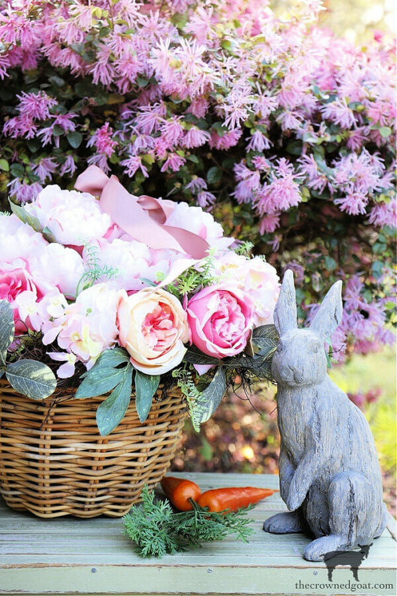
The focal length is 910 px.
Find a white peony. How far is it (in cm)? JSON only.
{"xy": [69, 215], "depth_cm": 104.5}
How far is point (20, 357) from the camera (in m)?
1.016
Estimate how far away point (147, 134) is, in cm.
125.3
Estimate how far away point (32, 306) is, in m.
0.986
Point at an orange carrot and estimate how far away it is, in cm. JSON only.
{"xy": [232, 497], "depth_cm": 117.2}
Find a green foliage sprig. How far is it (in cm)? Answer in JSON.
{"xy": [180, 527], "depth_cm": 103.8}
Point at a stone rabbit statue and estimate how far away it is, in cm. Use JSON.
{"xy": [321, 439], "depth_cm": 103.1}
